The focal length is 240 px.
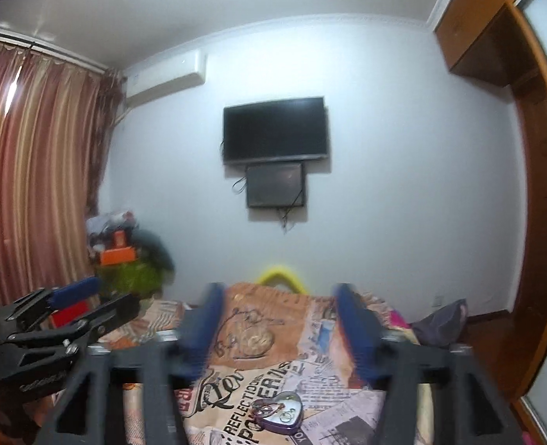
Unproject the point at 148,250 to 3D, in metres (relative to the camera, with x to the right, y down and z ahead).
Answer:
(-0.961, 0.211, 1.670)

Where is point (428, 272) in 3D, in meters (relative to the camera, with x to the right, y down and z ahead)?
(1.117, 0.352, 1.458)

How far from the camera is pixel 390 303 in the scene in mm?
1541

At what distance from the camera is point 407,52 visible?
1.324 metres

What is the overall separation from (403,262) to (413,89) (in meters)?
1.269

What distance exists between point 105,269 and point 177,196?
0.828 meters

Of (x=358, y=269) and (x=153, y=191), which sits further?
(x=153, y=191)

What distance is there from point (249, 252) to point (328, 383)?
4.310ft

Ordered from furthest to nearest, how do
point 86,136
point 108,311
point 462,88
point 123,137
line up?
point 123,137 > point 86,136 > point 462,88 > point 108,311

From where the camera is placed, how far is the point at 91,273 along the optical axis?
1.515m

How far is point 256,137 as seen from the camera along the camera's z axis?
157.5 cm

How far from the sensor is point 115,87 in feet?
5.739

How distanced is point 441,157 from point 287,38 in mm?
1485

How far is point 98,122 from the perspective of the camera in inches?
67.71

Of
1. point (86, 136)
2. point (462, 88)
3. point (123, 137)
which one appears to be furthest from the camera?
point (123, 137)

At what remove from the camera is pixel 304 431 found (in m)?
0.316

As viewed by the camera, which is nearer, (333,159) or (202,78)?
(333,159)

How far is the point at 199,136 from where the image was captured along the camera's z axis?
1.747m

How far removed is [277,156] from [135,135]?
1.414m

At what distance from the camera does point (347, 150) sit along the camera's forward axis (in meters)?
1.519

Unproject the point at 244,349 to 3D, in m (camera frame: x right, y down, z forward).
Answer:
(-0.099, 0.422, 0.728)

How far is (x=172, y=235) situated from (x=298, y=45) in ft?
6.035

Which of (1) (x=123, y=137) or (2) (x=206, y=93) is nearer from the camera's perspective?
(2) (x=206, y=93)
